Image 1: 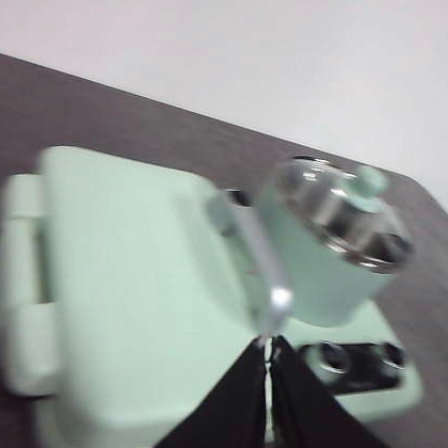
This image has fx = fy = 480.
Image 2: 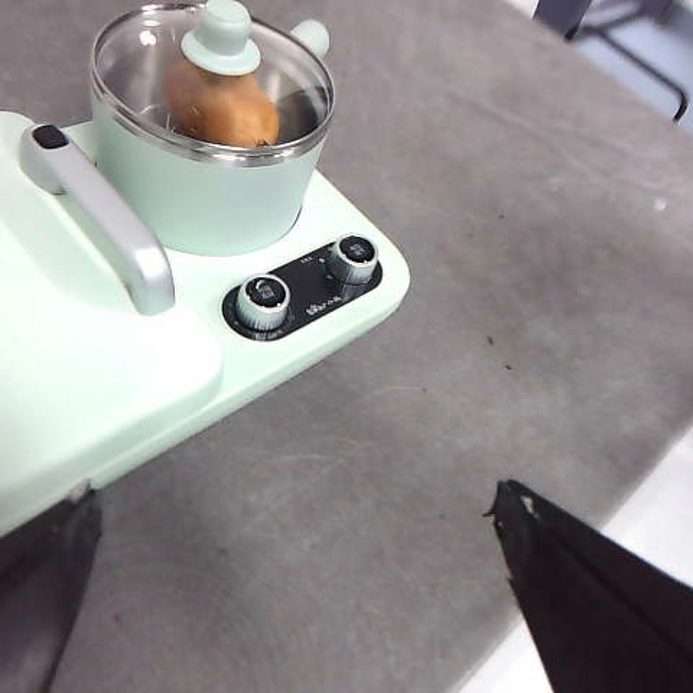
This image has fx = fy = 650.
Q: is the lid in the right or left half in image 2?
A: Left
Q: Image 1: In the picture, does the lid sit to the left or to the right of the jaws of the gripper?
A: Right
